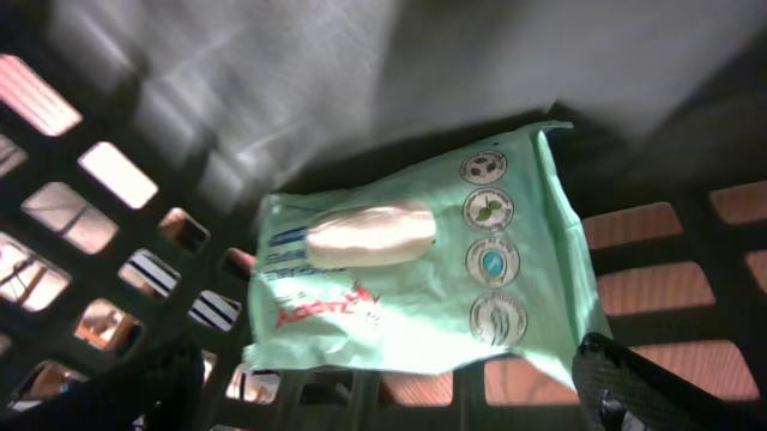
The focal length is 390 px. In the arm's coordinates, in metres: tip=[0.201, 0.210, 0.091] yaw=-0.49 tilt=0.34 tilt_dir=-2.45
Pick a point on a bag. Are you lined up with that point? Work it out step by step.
Bag: at (424, 274)
Where the gripper would land: (393, 277)
Gap right in the picture ≈ 0.009 m
Gap up in the picture ≈ 0.002 m
Picture right, in the arm's axes = (cos(yaw), sin(yaw)) = (cos(-0.49), sin(-0.49)) = (0.882, -0.471)
Picture up, in the arm's axes = (-sin(yaw), cos(yaw)) = (0.471, 0.882)
Move = gap right × picture right + gap up × picture up = 0.009 × (0.882, -0.471) + 0.002 × (0.471, 0.882) = (0.009, -0.002) m
Goal = tip + move = (0.201, 0.210) + (0.009, -0.002) = (0.210, 0.208) m
Distance to move = √(0.009² + (-0.002)²) = 0.009 m
Lined up (within 0.02 m)? 0.009 < 0.02, so yes
